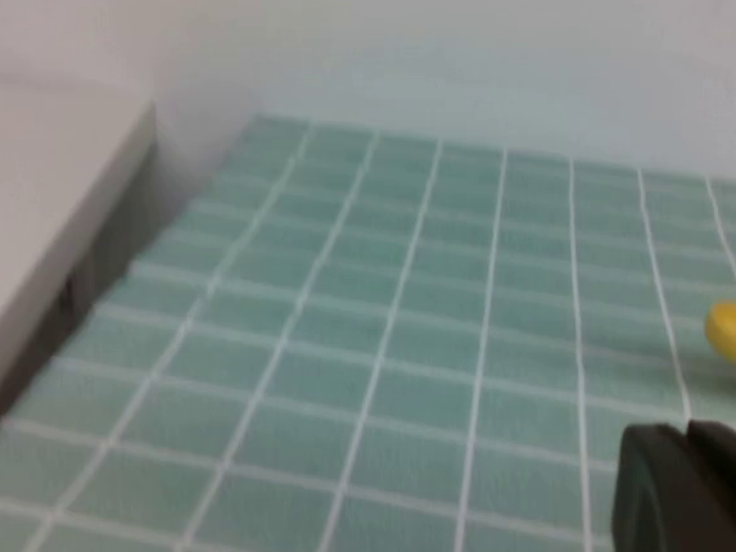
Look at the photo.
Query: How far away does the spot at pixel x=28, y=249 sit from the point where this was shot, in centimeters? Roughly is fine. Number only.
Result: 48
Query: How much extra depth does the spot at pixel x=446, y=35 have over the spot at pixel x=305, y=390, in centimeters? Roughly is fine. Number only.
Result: 20
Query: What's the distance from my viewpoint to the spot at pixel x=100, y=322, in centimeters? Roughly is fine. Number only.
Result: 42
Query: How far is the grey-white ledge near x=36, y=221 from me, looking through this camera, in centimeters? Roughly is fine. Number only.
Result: 50
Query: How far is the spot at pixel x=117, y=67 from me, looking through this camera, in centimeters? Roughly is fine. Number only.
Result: 64
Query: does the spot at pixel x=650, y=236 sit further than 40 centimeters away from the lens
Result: Yes
